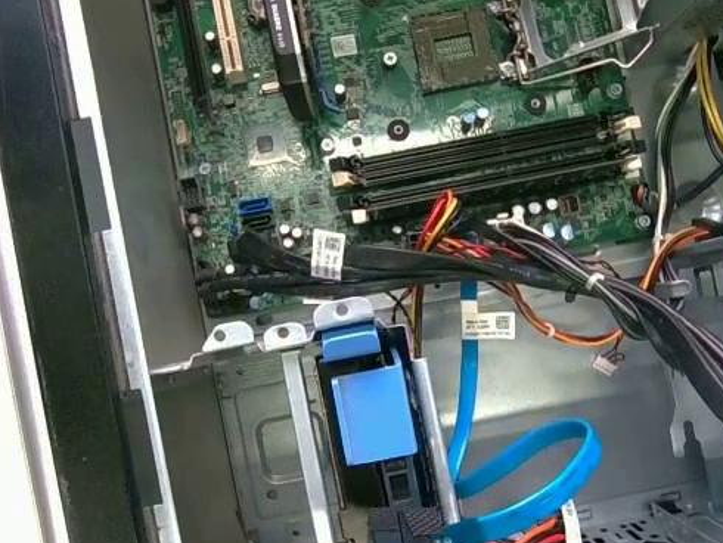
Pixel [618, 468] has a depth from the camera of 31.8 centimetres.
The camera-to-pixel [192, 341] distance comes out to 28.0 centimetres.
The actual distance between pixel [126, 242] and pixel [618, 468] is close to 28.5 centimetres.
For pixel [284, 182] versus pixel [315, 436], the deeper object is pixel [284, 182].
